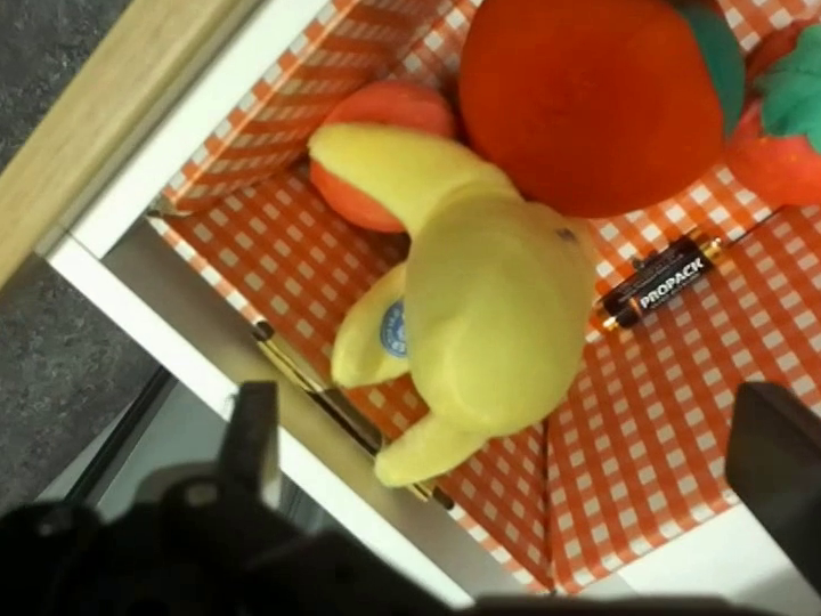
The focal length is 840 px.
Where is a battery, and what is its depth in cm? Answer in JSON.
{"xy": [660, 278], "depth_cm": 31.1}
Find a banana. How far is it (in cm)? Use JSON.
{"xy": [495, 313], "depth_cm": 20.2}
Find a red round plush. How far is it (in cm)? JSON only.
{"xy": [593, 79], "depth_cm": 22.4}
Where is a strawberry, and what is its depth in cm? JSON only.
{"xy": [819, 118], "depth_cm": 24.6}
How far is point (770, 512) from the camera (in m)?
0.144
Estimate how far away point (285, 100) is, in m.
0.235
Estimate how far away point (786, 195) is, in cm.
27.0
